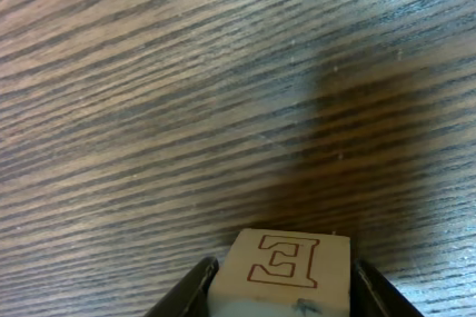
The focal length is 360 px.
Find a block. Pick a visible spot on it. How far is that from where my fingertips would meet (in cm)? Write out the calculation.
Where the fingertips would meet: pixel (282, 277), depth ≈ 9.5 cm
Block: pixel (278, 291), depth ≈ 7.9 cm
Ahead = object depth - fingertip depth = 7.9 - 9.5 = -1.6 cm
Right of the fingertips ≈ -0.1 cm
Down from the fingertips ≈ -0.3 cm
Total distance = sqrt(ahead^2 + right^2 + down^2) = sqrt((-1.6)^2 + (-0.1)^2 + (-0.3)^2) = 1.6 cm
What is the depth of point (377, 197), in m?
0.096
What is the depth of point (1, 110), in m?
0.112
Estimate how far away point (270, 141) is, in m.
0.098
